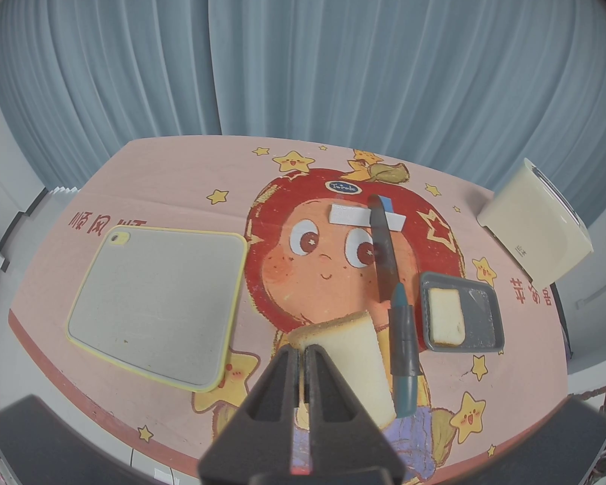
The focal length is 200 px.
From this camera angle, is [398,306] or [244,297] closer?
[398,306]

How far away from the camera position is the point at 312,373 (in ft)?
0.215

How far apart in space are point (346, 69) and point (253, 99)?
43.8 cm

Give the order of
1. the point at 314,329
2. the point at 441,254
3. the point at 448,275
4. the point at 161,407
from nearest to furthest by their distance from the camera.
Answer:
the point at 314,329 → the point at 161,407 → the point at 448,275 → the point at 441,254

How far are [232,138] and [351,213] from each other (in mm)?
358

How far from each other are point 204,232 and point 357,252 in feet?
0.718

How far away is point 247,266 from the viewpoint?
24.4 cm

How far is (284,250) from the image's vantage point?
0.263 metres

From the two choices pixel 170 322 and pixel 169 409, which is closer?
pixel 169 409

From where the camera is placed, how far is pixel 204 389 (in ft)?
0.507

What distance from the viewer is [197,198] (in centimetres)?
30.7

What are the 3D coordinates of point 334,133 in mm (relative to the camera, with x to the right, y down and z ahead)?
(156, -536, 891)

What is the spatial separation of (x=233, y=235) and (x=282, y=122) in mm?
853

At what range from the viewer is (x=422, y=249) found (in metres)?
0.286

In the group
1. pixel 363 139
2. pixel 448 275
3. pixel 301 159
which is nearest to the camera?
pixel 448 275

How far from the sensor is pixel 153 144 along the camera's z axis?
1.388 ft

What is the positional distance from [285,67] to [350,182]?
738 mm

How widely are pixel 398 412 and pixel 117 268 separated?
376mm

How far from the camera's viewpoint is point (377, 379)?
0.085 metres

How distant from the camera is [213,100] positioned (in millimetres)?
764

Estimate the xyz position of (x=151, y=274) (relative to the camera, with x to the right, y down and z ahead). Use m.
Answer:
(-0.201, 0.041, 0.218)

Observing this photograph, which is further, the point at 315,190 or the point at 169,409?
the point at 315,190

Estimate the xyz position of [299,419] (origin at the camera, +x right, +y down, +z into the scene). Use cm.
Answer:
(-0.2, 17.0, 14.8)
